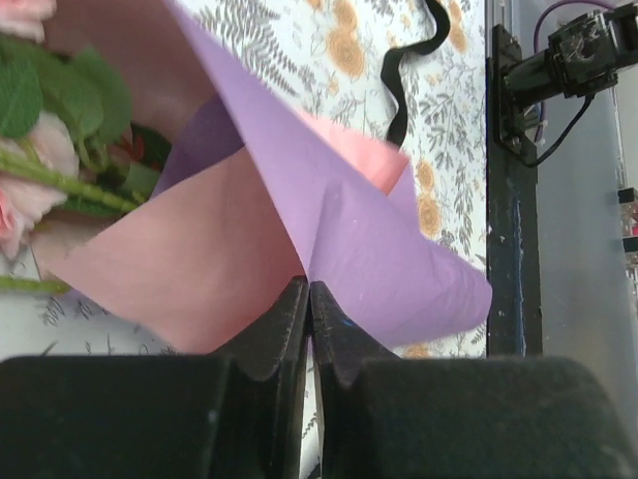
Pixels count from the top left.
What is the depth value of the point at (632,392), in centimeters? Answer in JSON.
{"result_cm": 69.8}
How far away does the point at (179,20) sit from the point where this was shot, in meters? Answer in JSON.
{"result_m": 0.165}
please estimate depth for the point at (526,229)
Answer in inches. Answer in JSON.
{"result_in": 21.3}
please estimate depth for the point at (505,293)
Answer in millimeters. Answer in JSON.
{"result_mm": 478}
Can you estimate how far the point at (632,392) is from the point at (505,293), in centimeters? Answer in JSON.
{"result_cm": 43.7}
